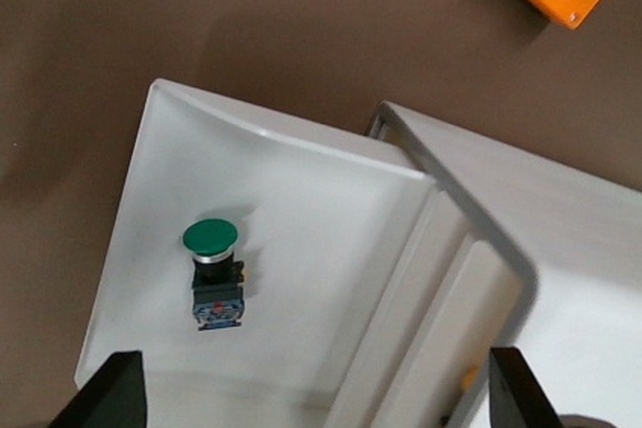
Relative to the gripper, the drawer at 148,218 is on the left.
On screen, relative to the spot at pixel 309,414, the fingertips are higher.
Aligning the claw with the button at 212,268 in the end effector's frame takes 0.090 m left and 0.059 m down.
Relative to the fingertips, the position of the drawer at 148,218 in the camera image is higher.
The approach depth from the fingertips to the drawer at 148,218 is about 0.259 m.
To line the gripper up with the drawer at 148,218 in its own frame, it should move 0.136 m left and 0.024 m down.
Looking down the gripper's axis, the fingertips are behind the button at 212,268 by 0.254 m.
